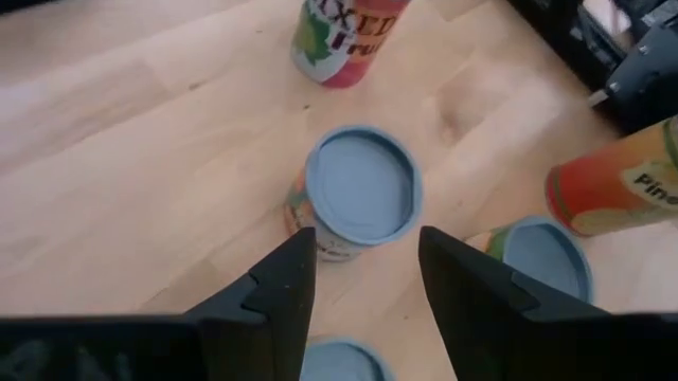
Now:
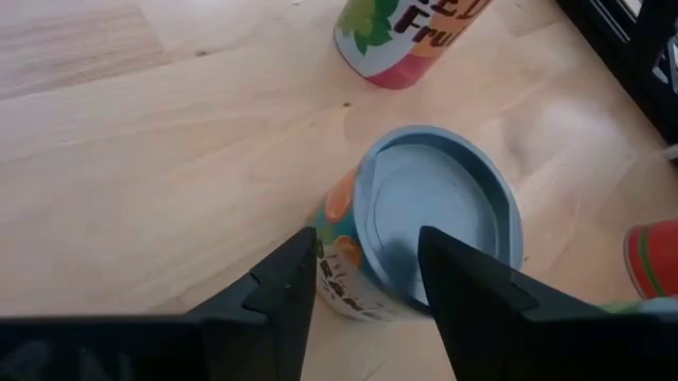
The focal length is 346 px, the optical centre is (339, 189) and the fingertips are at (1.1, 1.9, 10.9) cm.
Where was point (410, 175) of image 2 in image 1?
[347, 159]
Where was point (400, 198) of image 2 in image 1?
[341, 177]
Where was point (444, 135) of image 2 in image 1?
[367, 130]
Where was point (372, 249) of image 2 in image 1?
[325, 214]
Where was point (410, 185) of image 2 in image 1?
[347, 167]
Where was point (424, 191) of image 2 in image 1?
[357, 170]
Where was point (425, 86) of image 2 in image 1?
[369, 79]
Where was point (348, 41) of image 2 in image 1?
[301, 57]
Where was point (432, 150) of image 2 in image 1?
[362, 140]
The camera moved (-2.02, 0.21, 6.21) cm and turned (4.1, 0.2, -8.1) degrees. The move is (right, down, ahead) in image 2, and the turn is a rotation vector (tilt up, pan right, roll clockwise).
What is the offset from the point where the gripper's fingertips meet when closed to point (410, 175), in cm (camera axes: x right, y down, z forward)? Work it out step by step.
In image 1: (347, 159)
Lens distortion: small
Corrected for the turn = (347, 159) rotated by (-4.1, -0.2, 8.1) degrees = (348, 185)
Shift in x = 348 - 410 = -62 px
Pixels from centre = 348 - 339 = 9 px
Depth = (focal length · move right - pixels from centre · move ahead) / shift = (346 · (-2.02) - 9 · 6.21) / (-62) = (-698.92 - 55.89) / (-62) = -754.81 / (-62) = 12.2 cm
Right of the camera = (x - centre x) · depth / focal length = (410 - 339) · 12.2 / 346 = 2.5 cm
Down from the camera = (y - centre y) · depth / focal length = (175 - 189) · 12.2 / 346 = -0.5 cm
Offset = (right, down, depth) - fingertips = (2.5, -0.5, 12.2) - (1.1, 1.9, 10.9) = (1.4, -2.4, 1.3) cm
If I closed now, would that point be between the fingertips? no
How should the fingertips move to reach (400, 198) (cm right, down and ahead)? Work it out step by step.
In image 1: (341, 177)
Lens distortion: small
Corrected for the turn = (341, 177) rotated by (-4.1, -0.2, 8.1) degrees = (340, 202)
Shift in x = 340 - 400 = -60 px
Pixels from centre = 340 - 339 = 1 px
Depth = (focal length · move right - pixels from centre · move ahead) / shift = (346 · (-2.02) - 1 · 6.21) / (-60) = (-698.92 - 6.21) / (-60) = -705.13 / (-60) = 11.8 cm
Right of the camera = (x - centre x) · depth / focal length = (400 - 339) · 11.8 / 346 = 2.1 cm
Down from the camera = (y - centre y) · depth / focal length = (198 - 189) · 11.8 / 346 = 0.3 cm
Offset = (right, down, depth) - fingertips = (2.1, 0.3, 11.8) - (1.1, 1.9, 10.9) = (1.0, -1.6, 0.9) cm
If I closed now, would that point be between the fingertips? maybe
